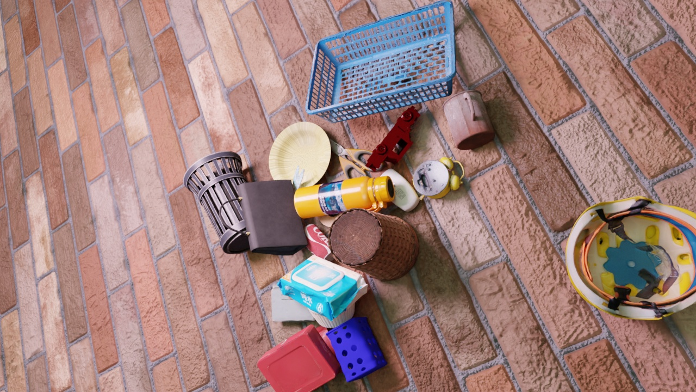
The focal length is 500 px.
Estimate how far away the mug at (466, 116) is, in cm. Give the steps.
Edge pixels: (458, 93), (478, 147)
Physical span parallel to the image plane ~ 12.6 cm
Span in pixels = sqrt((478 - 458)**2 + (147 - 93)**2) = 58 px
Distance = focal length * physical span / span in pixels = 500 * 12.6 / 58 = 108.6 cm
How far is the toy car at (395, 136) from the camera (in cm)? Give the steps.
Edge pixels: (419, 112), (373, 171)
Physical span parallel to the image plane ~ 17.5 cm
Span in pixels = sqrt((419 - 373)**2 + (171 - 112)**2) = 75 px
Distance = focal length * physical span / span in pixels = 500 * 17.5 / 75 = 116.7 cm
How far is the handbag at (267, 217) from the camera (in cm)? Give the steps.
Edge pixels: (273, 180), (273, 254)
Physical span parallel to the image plane ~ 17.6 cm
Span in pixels = 254 - 180 = 74 px
Distance = focal length * physical span / span in pixels = 500 * 17.6 / 74 = 118.9 cm
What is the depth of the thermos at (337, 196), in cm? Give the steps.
Edge pixels: (293, 201), (394, 191)
Physical span parallel to the image plane ~ 23.8 cm
Span in pixels = sqrt((394 - 293)**2 + (201 - 191)**2) = 101 px
Distance = focal length * physical span / span in pixels = 500 * 23.8 / 101 = 117.8 cm
